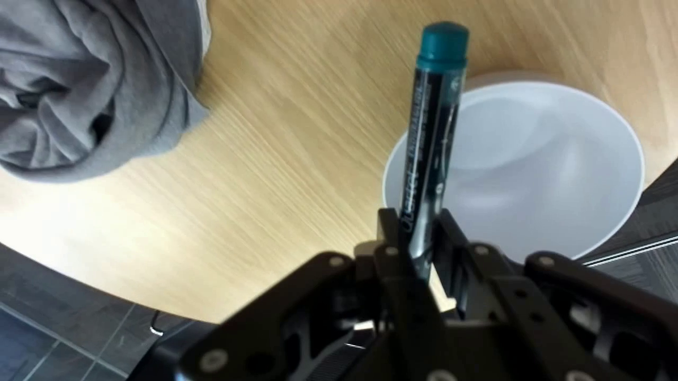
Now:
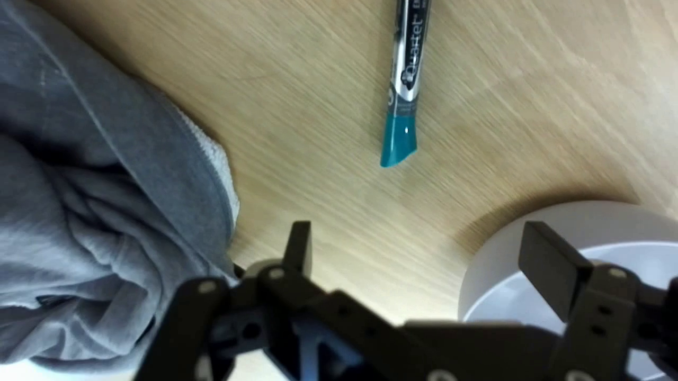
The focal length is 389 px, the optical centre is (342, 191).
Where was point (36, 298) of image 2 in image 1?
[16, 96]
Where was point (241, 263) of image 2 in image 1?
[207, 108]
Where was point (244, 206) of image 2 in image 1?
[215, 38]
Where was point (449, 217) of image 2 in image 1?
[398, 84]
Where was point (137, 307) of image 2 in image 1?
[98, 81]
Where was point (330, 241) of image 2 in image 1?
[290, 96]
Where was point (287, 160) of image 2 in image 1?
out of view
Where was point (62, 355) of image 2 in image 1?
[32, 163]
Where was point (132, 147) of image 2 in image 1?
out of view
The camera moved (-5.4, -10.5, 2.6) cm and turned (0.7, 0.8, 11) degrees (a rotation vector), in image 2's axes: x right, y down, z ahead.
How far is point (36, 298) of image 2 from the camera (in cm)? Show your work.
Same point in image 1: (16, 96)
Lens distortion: small
Without the rotation = (16, 96) rotated by (-0.7, -0.8, -11) degrees = (-5, 165)
Parallax in y = 165 − 298 = -133 px
Pixels from centre = 165 − 191 = -26 px
Depth = (focal length × move down − pixels from centre × move ahead) ÷ parallax = (389 × (-10.5) − (-26) × 2.6) ÷ (-133) = (-4084.5 − (-67.6)) ÷ (-133) = -4016.9 ÷ (-133) = 30.2 cm
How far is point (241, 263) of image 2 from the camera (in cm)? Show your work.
Same point in image 1: (207, 108)
Lens distortion: small
Without the rotation = (207, 108) rotated by (-0.7, -0.8, -11) degrees = (188, 140)
Parallax in y = 140 − 263 = -123 px
Pixels from centre = 140 − 191 = -51 px
Depth = (focal length × move down − pixels from centre × move ahead) ÷ parallax = (389 × (-10.5) − (-51) × 2.6) ÷ (-123) = (-4084.5 − (-132.6)) ÷ (-123) = -3951.9 ÷ (-123) = 32.1 cm
